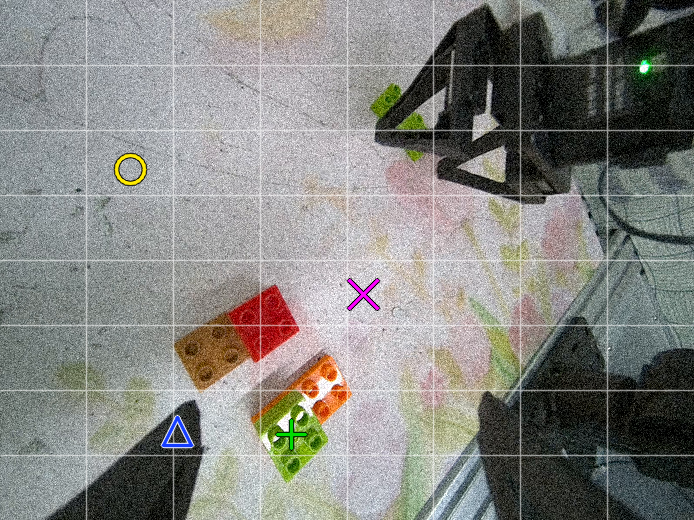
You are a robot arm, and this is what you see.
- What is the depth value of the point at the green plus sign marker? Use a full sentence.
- From the lens, the point at the green plus sign marker is about 17.5 cm away.
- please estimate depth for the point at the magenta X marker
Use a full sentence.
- The distance from the camera to the point at the magenta X marker is 24.1 cm.
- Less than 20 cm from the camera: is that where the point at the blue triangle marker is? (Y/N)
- Y
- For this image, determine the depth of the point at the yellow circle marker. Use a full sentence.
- The point at the yellow circle marker lies at roughly 17.4 cm from the camera.
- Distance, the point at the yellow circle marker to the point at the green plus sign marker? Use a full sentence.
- The point at the yellow circle marker and the point at the green plus sign marker are 17.8 cm apart.
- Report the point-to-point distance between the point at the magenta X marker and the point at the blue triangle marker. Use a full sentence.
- The Euclidean distance from the point at the magenta X marker to the point at the blue triangle marker measures 17.1 cm.
